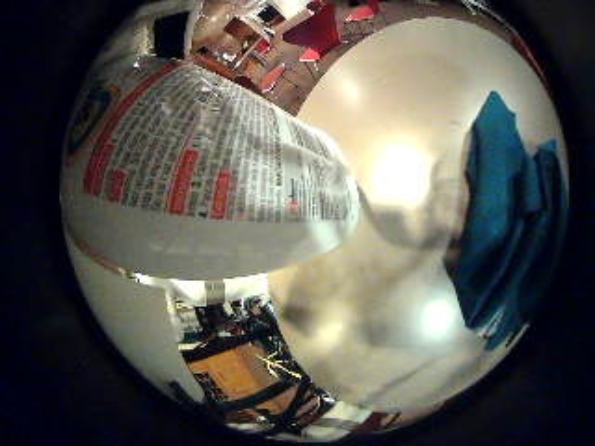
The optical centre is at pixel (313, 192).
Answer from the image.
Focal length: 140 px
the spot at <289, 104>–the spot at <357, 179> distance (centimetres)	184.1
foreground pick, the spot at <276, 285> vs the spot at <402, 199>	spot at <402, 199>
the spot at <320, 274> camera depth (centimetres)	16.9
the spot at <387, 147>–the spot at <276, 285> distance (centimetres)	27.8
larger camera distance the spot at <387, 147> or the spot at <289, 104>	spot at <289, 104>
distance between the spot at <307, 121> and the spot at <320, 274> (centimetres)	26.4
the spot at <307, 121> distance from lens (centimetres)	26.3
